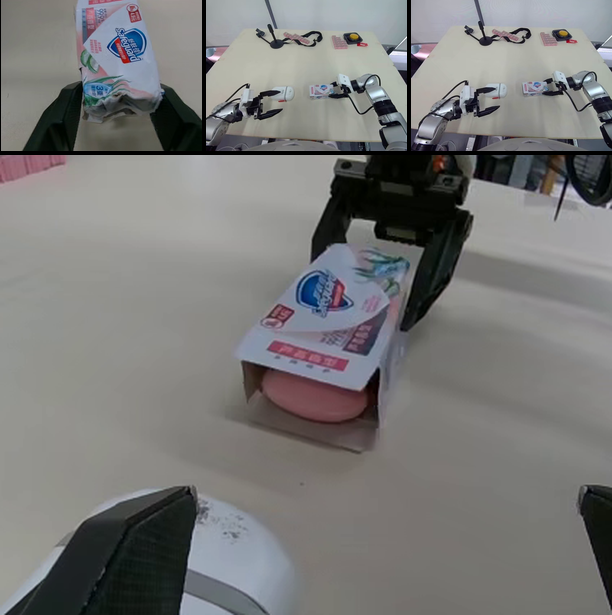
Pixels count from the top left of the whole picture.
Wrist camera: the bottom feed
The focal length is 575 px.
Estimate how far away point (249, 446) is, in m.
0.240
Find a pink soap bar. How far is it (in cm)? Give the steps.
Location: (312, 400)
Edges: (261, 389), (365, 410)
Size in pixels = sqrt((365 - 261)**2 + (410 - 389)**2) = 106 px
True size ~ 4.5 cm
Depth = focal length * true size / size in pixels = 575 * 4.5 / 106 = 24.4 cm
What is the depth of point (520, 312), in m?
0.373
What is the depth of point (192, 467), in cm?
22.5
